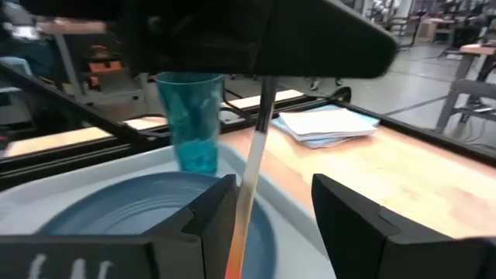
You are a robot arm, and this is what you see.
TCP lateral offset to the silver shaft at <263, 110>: Left by 0.5 cm
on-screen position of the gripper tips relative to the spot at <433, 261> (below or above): Above
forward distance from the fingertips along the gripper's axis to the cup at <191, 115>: 22.9 cm
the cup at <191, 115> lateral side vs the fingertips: Left
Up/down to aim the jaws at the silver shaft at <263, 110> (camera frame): Up
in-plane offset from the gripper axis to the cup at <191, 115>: Left by 8.7 cm and down by 3.0 cm
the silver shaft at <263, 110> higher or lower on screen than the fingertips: Higher
